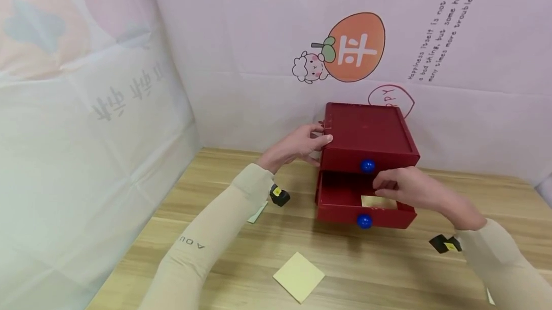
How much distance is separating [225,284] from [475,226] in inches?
17.54

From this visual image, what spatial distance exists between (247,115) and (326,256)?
45.0cm

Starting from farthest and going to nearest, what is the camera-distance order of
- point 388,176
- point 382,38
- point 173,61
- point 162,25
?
1. point 173,61
2. point 162,25
3. point 382,38
4. point 388,176

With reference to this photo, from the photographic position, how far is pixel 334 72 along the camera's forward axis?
55.2 centimetres

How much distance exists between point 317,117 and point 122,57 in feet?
1.500

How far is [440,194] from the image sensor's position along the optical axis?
35.6 centimetres

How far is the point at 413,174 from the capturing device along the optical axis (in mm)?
392

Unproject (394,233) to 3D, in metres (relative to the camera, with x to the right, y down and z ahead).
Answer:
(0.282, 0.206, 0.566)

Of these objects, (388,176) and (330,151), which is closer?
(388,176)

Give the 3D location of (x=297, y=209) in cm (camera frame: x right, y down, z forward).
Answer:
(5.5, 15.7, 62.4)

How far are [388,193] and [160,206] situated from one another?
0.560 metres

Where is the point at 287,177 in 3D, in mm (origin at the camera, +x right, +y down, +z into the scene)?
(36, 74, 712)

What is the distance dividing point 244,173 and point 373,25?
0.410 metres

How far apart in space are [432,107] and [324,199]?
1.196 ft

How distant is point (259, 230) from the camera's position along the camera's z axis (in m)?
0.581

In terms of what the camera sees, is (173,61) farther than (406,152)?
Yes

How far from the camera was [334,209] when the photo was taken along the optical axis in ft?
1.574

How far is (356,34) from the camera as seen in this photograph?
0.482 m

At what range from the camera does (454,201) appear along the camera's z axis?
34.6 cm

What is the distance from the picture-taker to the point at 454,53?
0.472 meters

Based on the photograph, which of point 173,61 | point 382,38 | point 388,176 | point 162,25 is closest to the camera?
point 388,176

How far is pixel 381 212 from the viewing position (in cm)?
45.8
